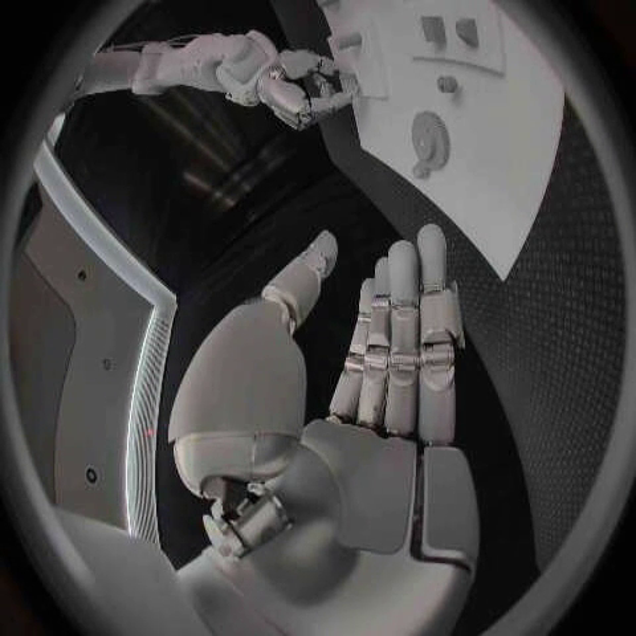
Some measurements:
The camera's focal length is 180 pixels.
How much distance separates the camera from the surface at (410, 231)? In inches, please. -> 13.2in
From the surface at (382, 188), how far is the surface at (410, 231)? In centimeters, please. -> 11.1cm
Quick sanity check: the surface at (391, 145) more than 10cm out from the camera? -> Yes
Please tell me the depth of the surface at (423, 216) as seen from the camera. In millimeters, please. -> 262mm
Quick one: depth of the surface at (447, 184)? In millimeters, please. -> 173mm
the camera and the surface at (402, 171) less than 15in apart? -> Yes
